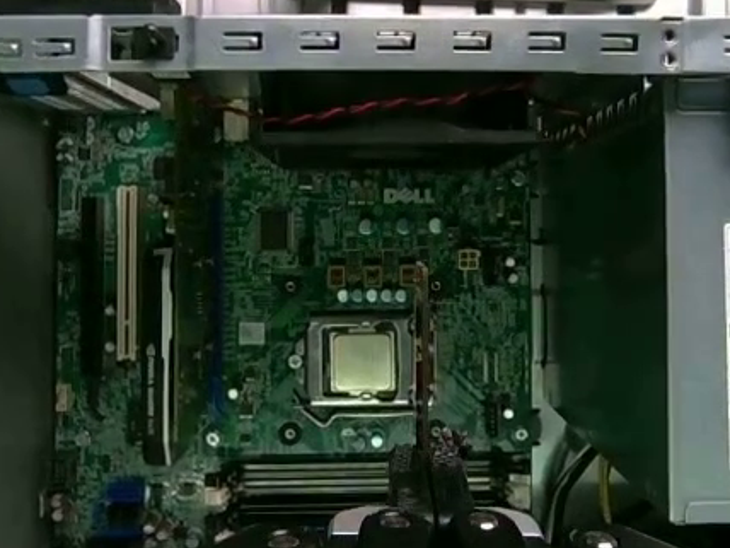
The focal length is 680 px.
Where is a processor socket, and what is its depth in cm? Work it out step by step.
Location: (357, 352)
Opposite edges: (359, 313), (359, 407)
Size in the image = 407 − 313 = 94 px
Physical size ≈ 4.8 cm
Distance from the camera = focal length × physical size ÷ size in the image = 680 × 4.8 ÷ 94 = 34.7 cm
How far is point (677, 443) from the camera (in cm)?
21.0
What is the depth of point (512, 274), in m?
0.35
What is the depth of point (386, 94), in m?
0.21
